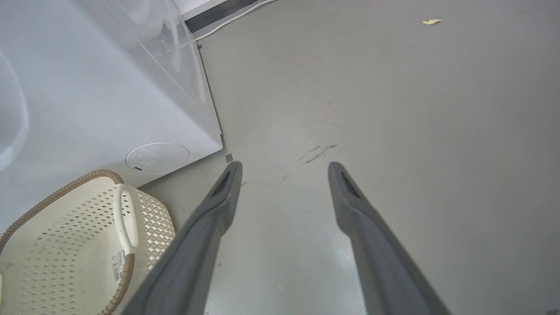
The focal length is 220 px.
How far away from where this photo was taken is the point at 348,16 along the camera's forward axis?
602mm

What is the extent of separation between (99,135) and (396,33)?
681 mm

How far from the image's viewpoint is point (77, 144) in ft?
1.058

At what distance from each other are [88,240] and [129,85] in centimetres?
41.4

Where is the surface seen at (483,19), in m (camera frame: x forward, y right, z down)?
(0.496, 0.509, -0.336)

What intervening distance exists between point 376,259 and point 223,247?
405 mm

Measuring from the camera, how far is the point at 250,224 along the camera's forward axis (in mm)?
425

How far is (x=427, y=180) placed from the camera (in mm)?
383

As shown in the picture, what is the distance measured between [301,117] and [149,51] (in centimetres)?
31.7

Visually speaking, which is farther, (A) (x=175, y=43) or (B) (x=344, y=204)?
(A) (x=175, y=43)

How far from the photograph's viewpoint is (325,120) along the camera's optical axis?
486mm

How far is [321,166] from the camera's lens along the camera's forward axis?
443 millimetres

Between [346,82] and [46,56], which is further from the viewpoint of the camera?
[346,82]

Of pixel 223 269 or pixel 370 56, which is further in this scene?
pixel 370 56

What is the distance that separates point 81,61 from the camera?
0.760 feet

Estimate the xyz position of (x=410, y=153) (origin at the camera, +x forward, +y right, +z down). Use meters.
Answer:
(0.411, 0.257, -0.003)

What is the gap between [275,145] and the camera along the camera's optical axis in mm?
488

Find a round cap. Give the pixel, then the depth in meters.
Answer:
(158, 158), 0.419 meters
